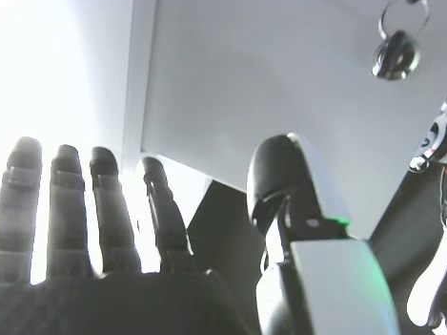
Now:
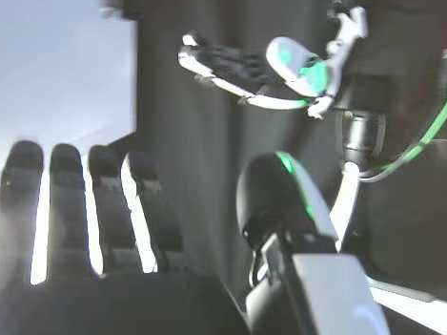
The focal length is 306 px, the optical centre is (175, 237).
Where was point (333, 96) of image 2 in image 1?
[435, 150]
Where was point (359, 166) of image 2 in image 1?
out of view
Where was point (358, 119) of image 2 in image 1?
out of view
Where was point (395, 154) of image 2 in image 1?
out of view
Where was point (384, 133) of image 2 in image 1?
out of view
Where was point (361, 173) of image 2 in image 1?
out of view
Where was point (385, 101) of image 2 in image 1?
out of view
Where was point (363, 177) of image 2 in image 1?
out of view
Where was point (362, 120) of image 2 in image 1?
out of view
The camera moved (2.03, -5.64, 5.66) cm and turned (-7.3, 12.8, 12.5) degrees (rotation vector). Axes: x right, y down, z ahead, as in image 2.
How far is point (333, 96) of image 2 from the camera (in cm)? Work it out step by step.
Match in image 1: (435, 150)
Lens distortion: too large to triangulate
Depth by eye ≈ 41.2 cm
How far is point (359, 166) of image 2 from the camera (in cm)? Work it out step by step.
Match in image 1: out of view, so can't triangulate
Depth by eye ≈ 48.0 cm
